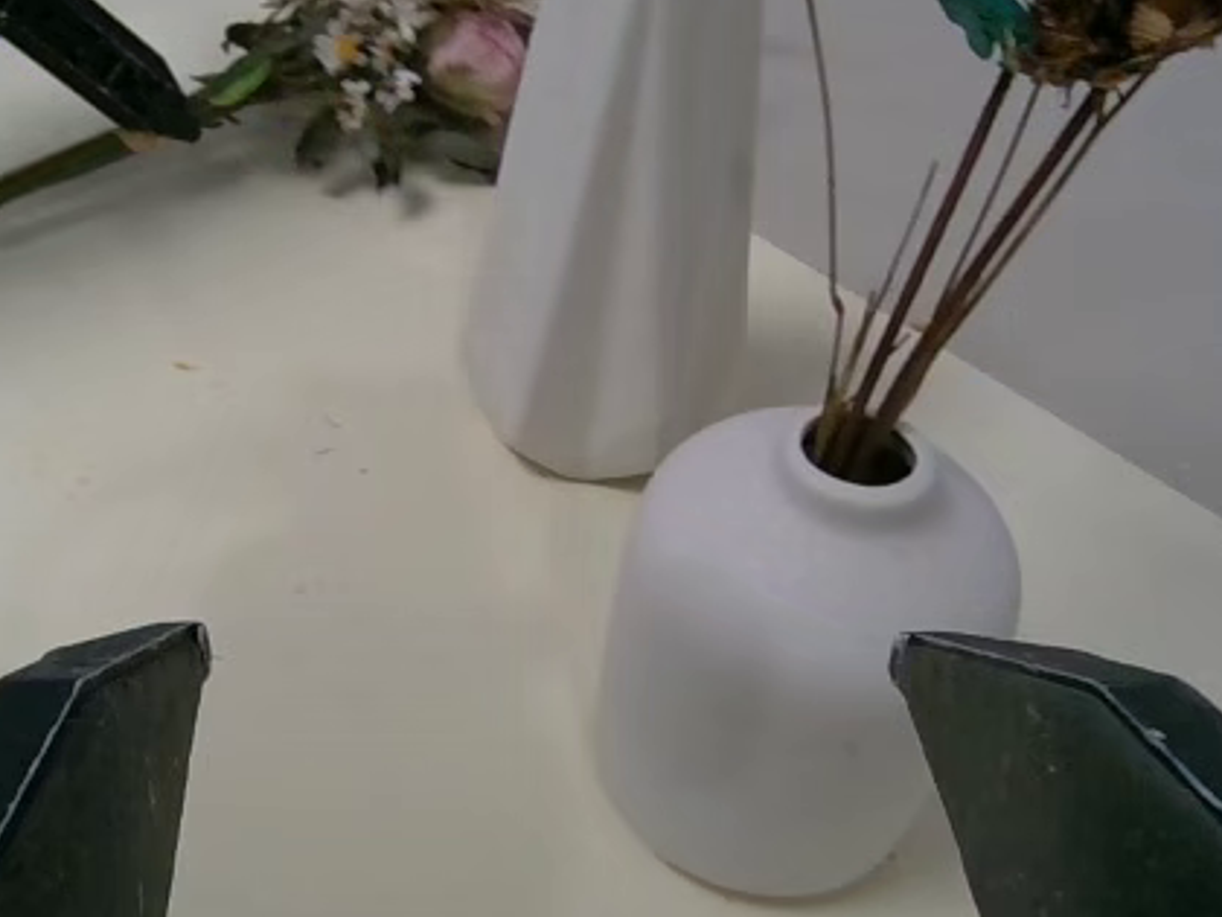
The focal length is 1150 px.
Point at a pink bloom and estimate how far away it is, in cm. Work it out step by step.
Position in the image: (478, 50)
Opposite edges: (464, 108), (488, 12)
Apparent span = sqrt((488 - 464)^2 + (108 - 12)^2) = 99 px
Physical span ≈ 3.4 cm
Distance = focal length * physical span / apparent span = 1150 * 3.4 / 99 = 39.5 cm
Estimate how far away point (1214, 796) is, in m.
0.07
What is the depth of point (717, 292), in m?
0.30
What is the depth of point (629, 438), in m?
0.32
